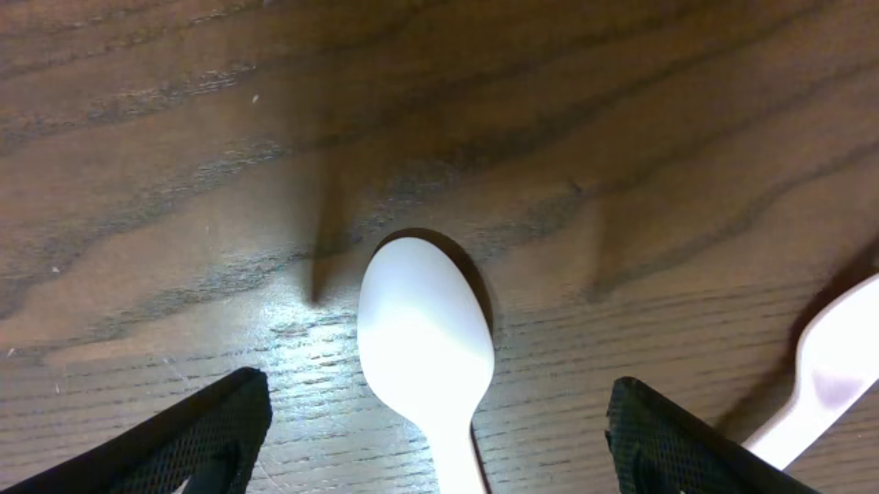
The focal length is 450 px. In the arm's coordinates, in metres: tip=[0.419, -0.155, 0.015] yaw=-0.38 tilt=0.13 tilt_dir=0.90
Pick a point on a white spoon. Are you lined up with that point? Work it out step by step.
White spoon: at (422, 328)
Spot straight below the gripper: (432, 358)
Gap right in the image ≈ -0.002 m
Gap up in the image ≈ 0.009 m
Image right, in the arm's axes = (cos(yaw), sin(yaw)) = (cos(-0.38), sin(-0.38)) = (0.929, -0.371)
Image up, in the arm's axes = (-sin(yaw), cos(yaw)) = (0.371, 0.929)
Move = gap right × image right + gap up × image up = -0.002 × (0.929, -0.371) + 0.009 × (0.371, 0.929) = (0.001, 0.009) m
New position = tip + move = (0.419, -0.155) + (0.001, 0.009) = (0.420, -0.146) m
Length of the move = √(0.001² + 0.009²) = 0.009 m
Lined up (within 0.02 m)? 0.009 < 0.02, so yes
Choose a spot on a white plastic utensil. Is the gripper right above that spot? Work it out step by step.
White plastic utensil: at (838, 349)
Spot straight below the gripper: (432, 358)
Gap right in the image ≈ 0.105 m
Gap up in the image ≈ 0.002 m
Image right, in the arm's axes = (cos(yaw), sin(yaw)) = (cos(-0.38), sin(-0.38)) = (0.929, -0.371)
Image up, in the arm's axes = (-sin(yaw), cos(yaw)) = (0.371, 0.929)
Move = gap right × image right + gap up × image up = 0.105 × (0.929, -0.371) + 0.002 × (0.371, 0.929) = (0.098, -0.037) m
New position = tip + move = (0.419, -0.155) + (0.098, -0.037) = (0.517, -0.192) m
Length of the move = √(0.098² + (-0.037)²) = 0.105 m
Lined up (within 0.02 m)? 0.105 ≥ 0.02, so no
